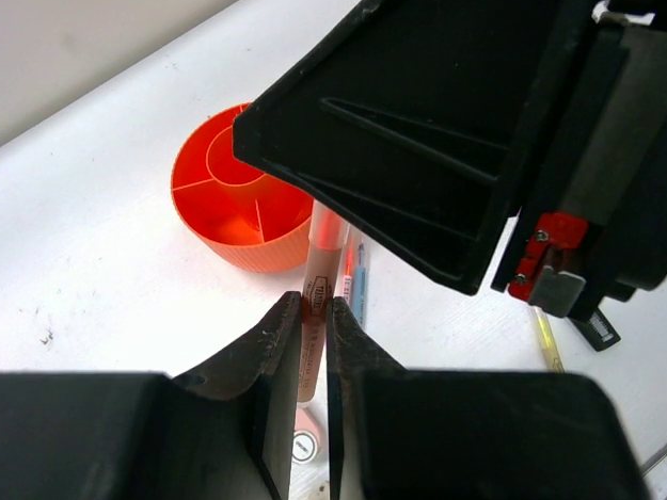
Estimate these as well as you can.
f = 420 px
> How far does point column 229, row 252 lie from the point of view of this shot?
350 mm
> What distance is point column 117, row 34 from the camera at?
530 mm
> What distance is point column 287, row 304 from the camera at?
131 mm
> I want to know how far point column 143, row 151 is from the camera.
507 mm
